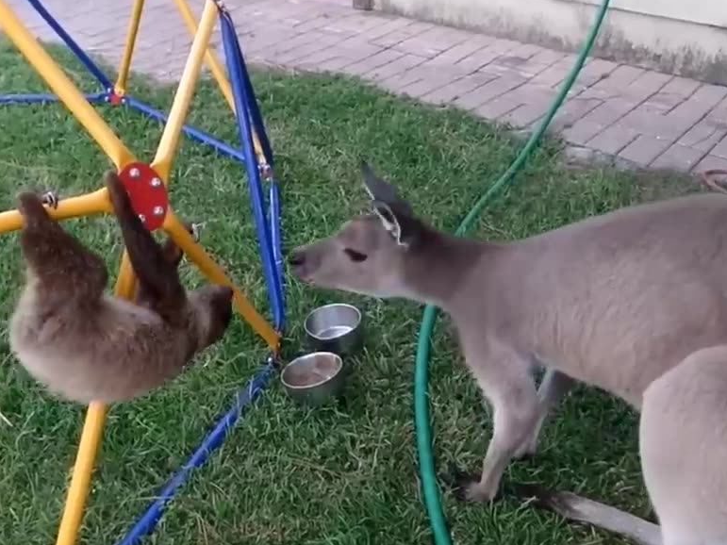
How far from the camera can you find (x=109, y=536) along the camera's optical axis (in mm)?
2717

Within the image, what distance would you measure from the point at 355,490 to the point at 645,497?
905mm

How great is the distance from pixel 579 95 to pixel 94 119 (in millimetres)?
4166

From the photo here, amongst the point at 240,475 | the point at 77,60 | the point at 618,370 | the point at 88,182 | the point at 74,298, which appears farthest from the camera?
the point at 77,60

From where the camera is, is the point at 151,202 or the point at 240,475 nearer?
the point at 151,202

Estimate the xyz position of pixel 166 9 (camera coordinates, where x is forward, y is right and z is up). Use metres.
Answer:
(7.54, -1.68, 2.25)

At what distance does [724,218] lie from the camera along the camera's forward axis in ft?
7.56

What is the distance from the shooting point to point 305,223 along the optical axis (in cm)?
421

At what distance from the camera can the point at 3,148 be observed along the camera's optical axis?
480 centimetres

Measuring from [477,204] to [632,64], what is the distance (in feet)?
9.26

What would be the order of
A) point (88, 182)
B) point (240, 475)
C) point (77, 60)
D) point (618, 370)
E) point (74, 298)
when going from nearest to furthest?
1. point (74, 298)
2. point (618, 370)
3. point (240, 475)
4. point (88, 182)
5. point (77, 60)

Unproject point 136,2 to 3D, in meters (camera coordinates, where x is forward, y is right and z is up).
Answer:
(4.47, -1.15, 1.37)

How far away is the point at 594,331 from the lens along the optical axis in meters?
2.45

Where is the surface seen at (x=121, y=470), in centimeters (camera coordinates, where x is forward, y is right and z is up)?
(293, -81, -66)

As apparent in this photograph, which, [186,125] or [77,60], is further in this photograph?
[77,60]

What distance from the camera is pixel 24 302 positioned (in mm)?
2107

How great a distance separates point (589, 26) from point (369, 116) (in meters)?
2.12

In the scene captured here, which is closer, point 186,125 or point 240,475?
point 240,475

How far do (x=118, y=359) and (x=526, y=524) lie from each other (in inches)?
54.1

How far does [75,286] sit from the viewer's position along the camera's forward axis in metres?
2.06

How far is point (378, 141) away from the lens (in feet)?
16.2

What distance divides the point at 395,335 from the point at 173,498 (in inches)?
45.3

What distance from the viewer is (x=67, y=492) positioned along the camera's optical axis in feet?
9.37
